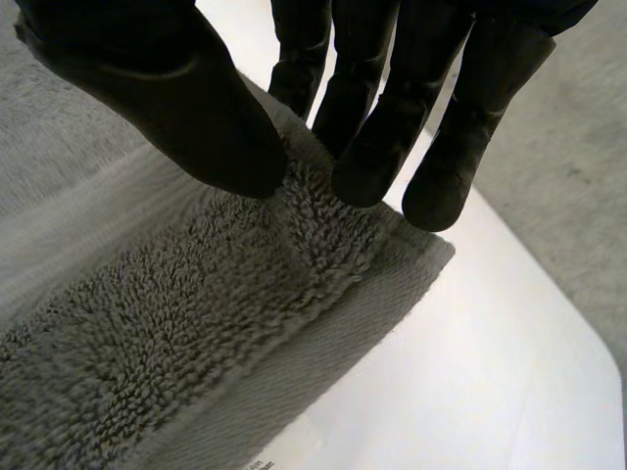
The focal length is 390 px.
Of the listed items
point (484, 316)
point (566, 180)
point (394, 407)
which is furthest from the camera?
point (566, 180)

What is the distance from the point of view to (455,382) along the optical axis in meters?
0.28

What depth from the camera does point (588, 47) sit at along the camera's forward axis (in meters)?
0.44

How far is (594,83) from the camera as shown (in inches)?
17.71

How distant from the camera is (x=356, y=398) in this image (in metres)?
0.23

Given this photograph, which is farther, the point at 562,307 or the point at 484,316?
the point at 562,307

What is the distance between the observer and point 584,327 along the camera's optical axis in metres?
0.51

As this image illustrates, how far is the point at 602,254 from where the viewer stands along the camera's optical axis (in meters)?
0.49

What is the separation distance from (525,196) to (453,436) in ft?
1.27

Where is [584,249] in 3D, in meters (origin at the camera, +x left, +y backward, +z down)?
(-0.362, -0.504, 0.023)

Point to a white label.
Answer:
[284,452]

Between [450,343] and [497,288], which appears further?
[497,288]

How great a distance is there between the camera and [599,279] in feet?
1.65

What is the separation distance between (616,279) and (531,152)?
0.644 feet

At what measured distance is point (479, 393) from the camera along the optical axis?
293 mm

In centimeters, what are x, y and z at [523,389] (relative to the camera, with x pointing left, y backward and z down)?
(-18.8, -33.6, 13.9)

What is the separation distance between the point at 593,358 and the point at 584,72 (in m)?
0.35
